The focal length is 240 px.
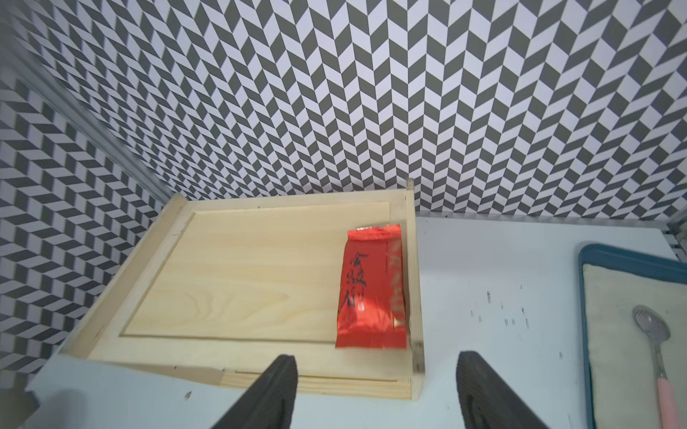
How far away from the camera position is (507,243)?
45.9 cm

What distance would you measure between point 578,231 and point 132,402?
0.826m

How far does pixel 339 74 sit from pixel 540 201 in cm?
43.1

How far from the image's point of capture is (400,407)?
1.099ft

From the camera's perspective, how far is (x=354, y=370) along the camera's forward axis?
0.178 metres

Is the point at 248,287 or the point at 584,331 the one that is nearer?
the point at 248,287

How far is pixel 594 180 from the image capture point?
0.415 m

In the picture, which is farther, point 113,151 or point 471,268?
point 113,151

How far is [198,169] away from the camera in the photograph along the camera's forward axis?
0.579 metres

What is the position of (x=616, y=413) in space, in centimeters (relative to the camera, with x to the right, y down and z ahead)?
(32.1, 22.1, 29.4)

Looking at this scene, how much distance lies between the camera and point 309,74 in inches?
14.42

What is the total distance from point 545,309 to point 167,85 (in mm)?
731

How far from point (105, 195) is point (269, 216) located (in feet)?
1.809

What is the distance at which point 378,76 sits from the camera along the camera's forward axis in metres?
0.355

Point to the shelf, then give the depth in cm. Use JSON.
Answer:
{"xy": [297, 201], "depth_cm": 29.7}

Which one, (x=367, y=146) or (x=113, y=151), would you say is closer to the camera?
(x=367, y=146)

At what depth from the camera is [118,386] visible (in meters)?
0.401

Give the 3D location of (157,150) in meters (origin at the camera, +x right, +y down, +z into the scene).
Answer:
(-0.461, -0.157, 0.554)
